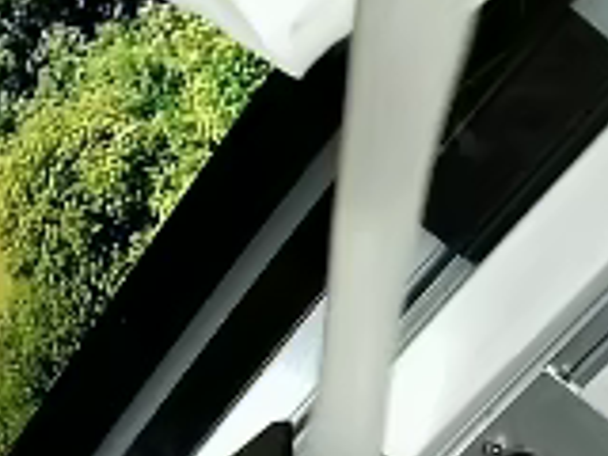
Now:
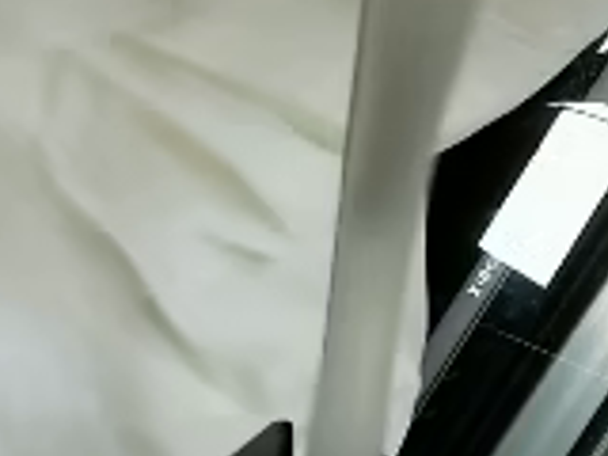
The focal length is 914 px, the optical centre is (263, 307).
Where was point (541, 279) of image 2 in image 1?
out of view
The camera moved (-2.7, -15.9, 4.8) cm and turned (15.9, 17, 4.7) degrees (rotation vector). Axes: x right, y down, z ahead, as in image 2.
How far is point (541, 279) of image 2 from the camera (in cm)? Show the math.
In image 1: out of view, so can't triangulate
Estimated depth ≈ 29.6 cm
